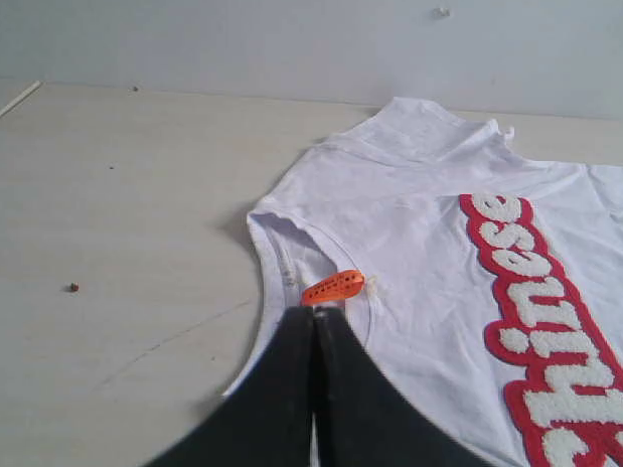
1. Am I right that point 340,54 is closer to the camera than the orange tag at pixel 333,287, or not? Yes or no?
No.
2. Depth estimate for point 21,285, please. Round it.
0.37 m.
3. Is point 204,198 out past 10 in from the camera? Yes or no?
Yes.
